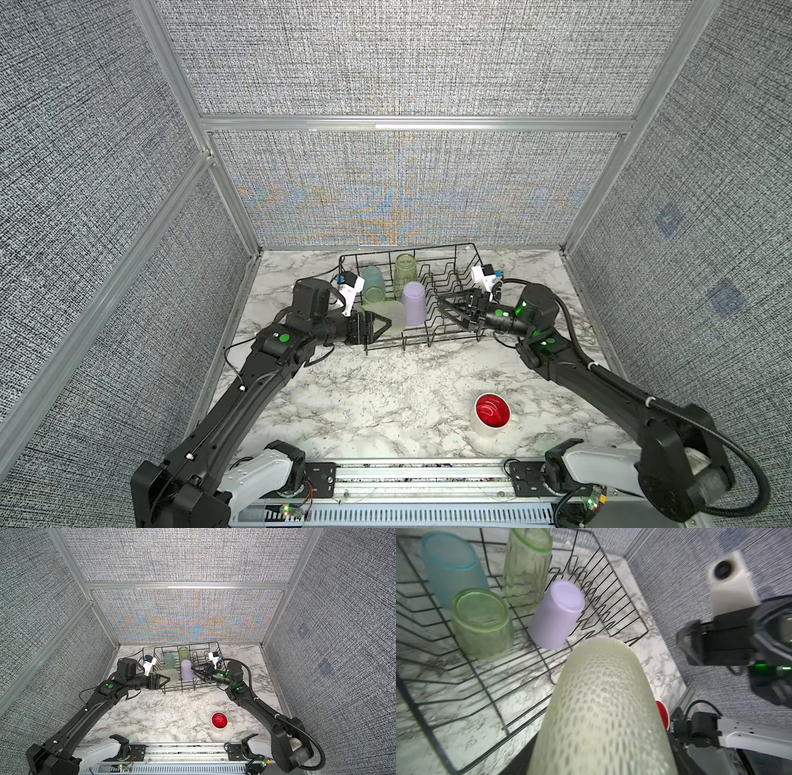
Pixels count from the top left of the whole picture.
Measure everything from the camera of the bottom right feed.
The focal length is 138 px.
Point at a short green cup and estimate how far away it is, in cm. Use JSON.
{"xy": [481, 624], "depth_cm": 18.7}
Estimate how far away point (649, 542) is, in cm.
69.0
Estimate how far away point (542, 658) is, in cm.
30.6
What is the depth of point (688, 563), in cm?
60.3
